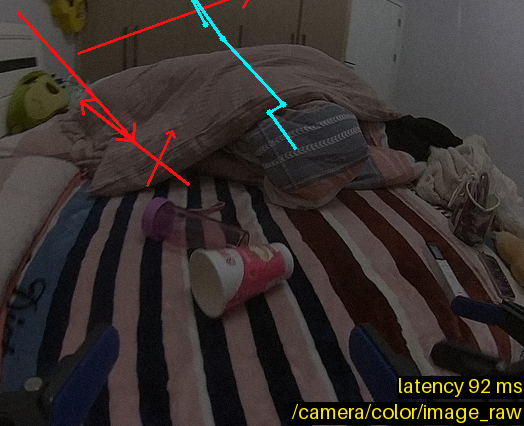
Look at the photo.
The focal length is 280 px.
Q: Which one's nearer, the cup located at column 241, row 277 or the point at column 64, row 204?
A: cup located at column 241, row 277
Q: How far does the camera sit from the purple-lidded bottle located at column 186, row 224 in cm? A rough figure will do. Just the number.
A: 42
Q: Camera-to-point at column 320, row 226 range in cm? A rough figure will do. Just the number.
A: 52
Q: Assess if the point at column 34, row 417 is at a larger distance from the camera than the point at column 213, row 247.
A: No.
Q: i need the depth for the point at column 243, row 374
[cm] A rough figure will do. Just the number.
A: 26
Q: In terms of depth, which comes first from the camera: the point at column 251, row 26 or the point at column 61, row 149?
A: point at column 61, row 149
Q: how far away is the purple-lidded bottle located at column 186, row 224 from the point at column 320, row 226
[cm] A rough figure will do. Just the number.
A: 25
